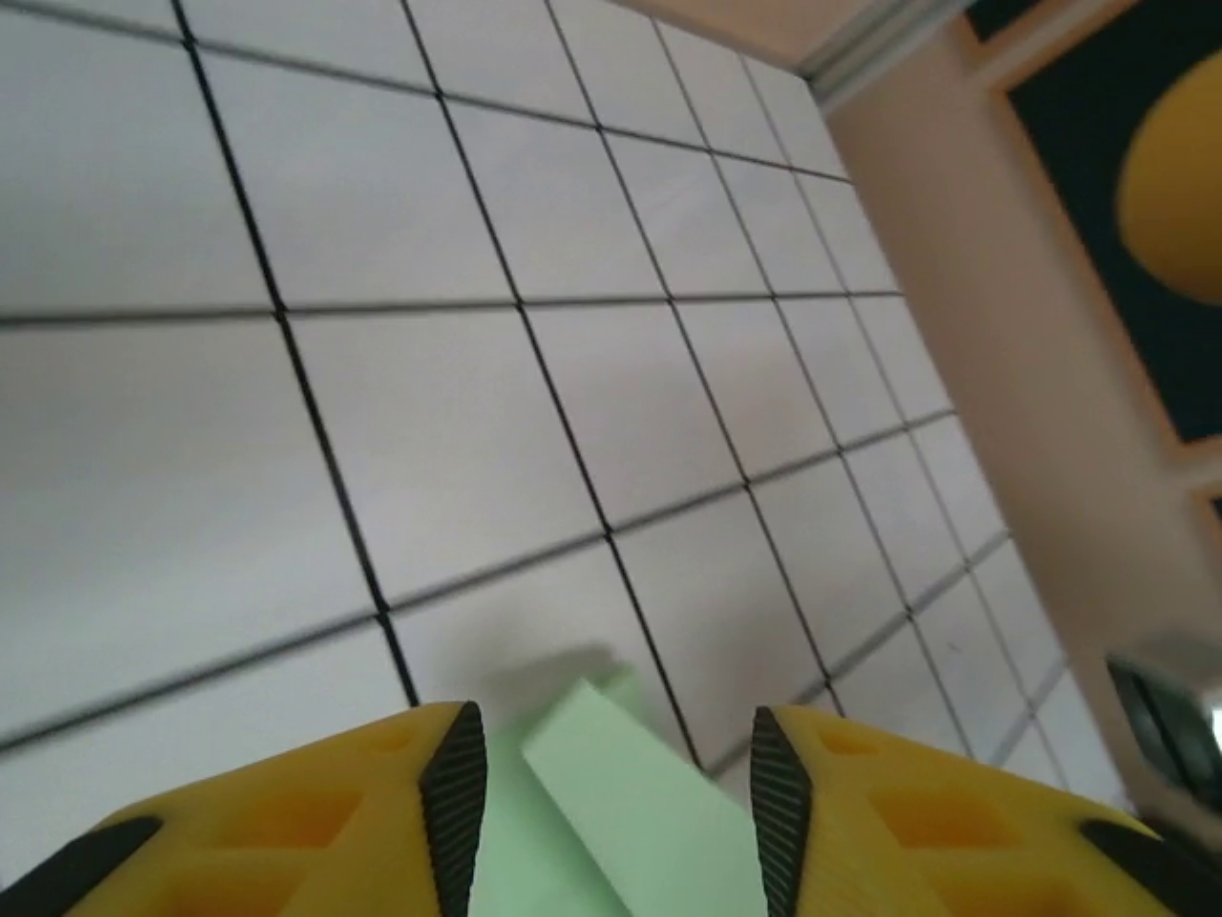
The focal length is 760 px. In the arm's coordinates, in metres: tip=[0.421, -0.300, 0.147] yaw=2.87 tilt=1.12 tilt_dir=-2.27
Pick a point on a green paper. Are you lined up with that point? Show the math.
Green paper: at (669, 839)
Going straight down, the gripper lands at: (253, 803)
Error right in the image ≈ 0.096 m
Error up in the image ≈ -0.006 m
Image right, in the arm's axes = (cos(yaw), sin(yaw)) = (cos(2.87), sin(2.87)) = (-0.963, 0.268)
Image up, in the arm's axes = (-sin(yaw), cos(yaw)) = (-0.268, -0.963)
Move = error right × image right + error up × image up = 0.096 × (-0.963, 0.268) + (-0.006) × (-0.268, -0.963) = (-0.091, 0.032) m
Goal = tip + move = (0.421, -0.300) + (-0.091, 0.032) = (0.330, -0.268) m
Length of the move = √((-0.091)² + 0.032²) = 0.096 m
Lined up (within 0.02 m)? 0.096 ≥ 0.02, so no
